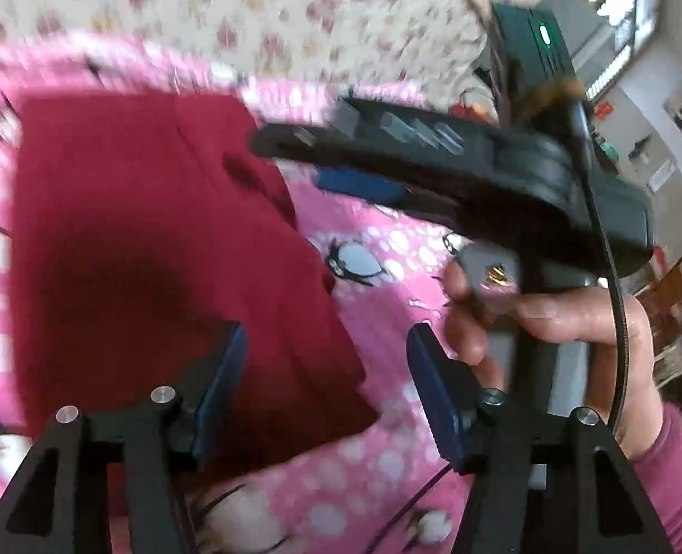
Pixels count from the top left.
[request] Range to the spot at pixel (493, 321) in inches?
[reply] 5.2 inches
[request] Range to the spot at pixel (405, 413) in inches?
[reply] 9.1 inches
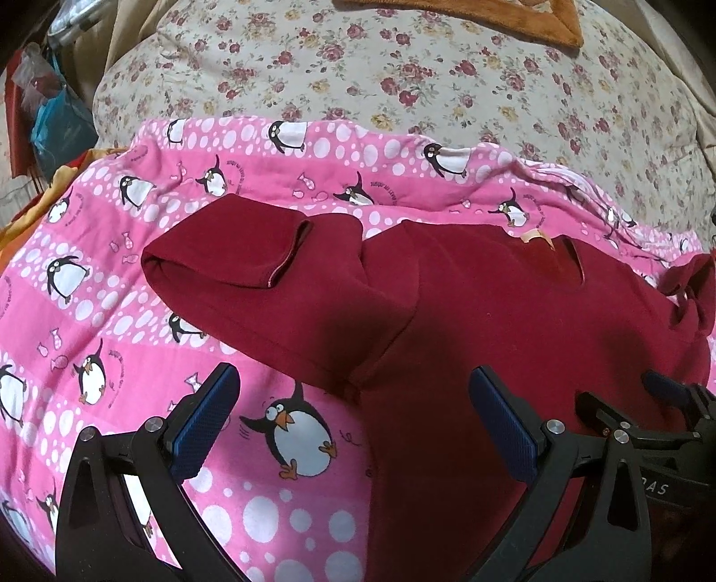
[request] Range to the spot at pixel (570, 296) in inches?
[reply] 7.5 inches
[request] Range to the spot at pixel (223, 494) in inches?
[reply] 3.9 inches
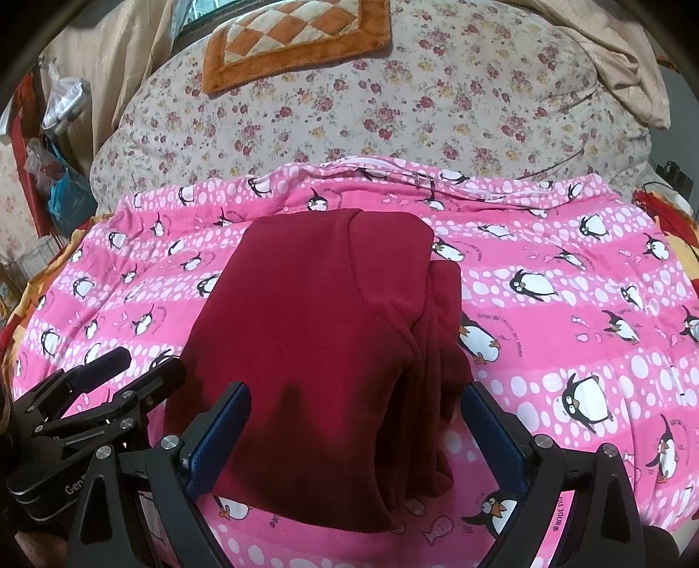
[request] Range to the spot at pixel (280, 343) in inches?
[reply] 6.3 inches
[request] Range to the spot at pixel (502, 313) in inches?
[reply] 8.6 inches
